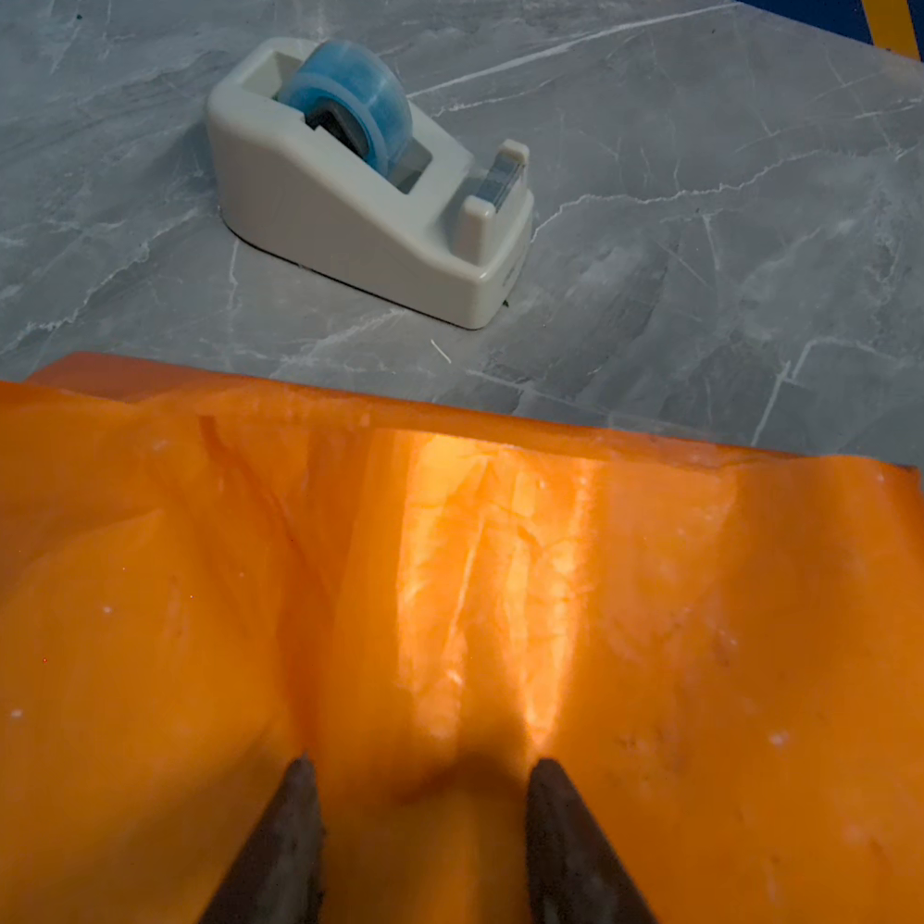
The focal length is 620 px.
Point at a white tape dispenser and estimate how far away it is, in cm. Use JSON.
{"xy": [353, 189], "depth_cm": 21.0}
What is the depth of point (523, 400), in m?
0.220
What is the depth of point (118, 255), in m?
0.243
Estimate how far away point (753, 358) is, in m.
0.231
